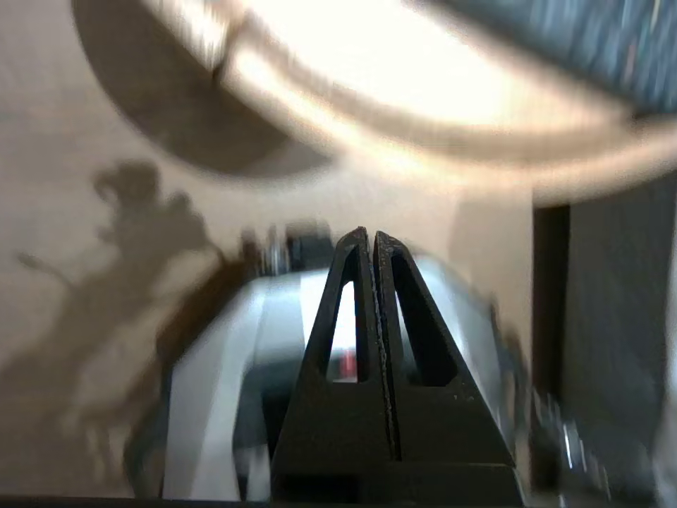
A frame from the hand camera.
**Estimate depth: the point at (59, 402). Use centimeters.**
~78.4 cm

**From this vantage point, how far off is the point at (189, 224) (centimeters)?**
~73.6 cm

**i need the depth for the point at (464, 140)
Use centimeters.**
~20.7 cm

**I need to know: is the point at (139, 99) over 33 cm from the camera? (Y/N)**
Y

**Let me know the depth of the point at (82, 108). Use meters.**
~0.645 m

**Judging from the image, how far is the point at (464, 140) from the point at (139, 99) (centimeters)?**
~59.8 cm

